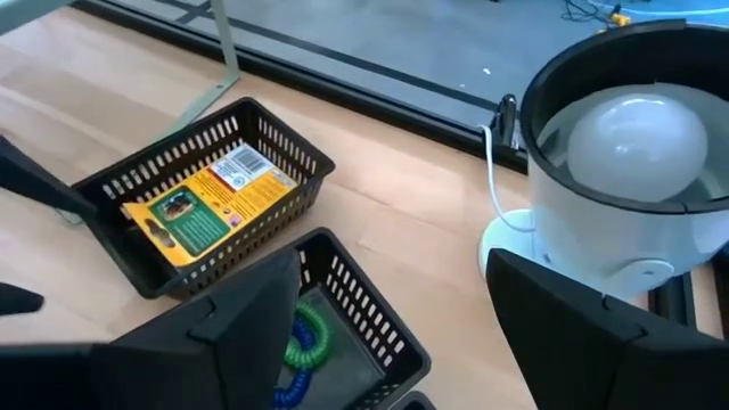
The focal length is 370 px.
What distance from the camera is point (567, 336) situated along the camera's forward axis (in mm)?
73

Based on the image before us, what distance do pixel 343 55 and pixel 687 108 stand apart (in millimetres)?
1964

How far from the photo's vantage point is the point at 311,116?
398 mm

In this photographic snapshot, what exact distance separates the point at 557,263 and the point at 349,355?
0.529 feet

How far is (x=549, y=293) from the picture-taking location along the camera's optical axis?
78 mm

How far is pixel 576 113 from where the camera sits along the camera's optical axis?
8.02 inches

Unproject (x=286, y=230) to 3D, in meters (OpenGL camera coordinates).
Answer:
(-0.064, -0.023, -0.311)

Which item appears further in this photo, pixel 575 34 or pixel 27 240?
pixel 575 34

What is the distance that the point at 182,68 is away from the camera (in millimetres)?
425

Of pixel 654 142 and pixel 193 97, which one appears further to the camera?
pixel 193 97

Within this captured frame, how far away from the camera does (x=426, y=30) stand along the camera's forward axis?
218.7cm

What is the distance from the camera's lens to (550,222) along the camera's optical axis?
22.3cm

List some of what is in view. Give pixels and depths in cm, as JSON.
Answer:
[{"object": "yellow-green crayon box", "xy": [205, 204], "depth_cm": 29.2}]

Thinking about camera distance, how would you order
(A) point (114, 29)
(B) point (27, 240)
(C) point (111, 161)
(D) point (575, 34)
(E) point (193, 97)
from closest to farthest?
(B) point (27, 240), (C) point (111, 161), (E) point (193, 97), (A) point (114, 29), (D) point (575, 34)

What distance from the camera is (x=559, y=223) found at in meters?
0.212

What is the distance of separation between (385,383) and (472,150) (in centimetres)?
24.1

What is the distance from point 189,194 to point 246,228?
7.5 cm

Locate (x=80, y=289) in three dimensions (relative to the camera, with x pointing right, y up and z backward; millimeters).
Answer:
(-207, -64, -269)
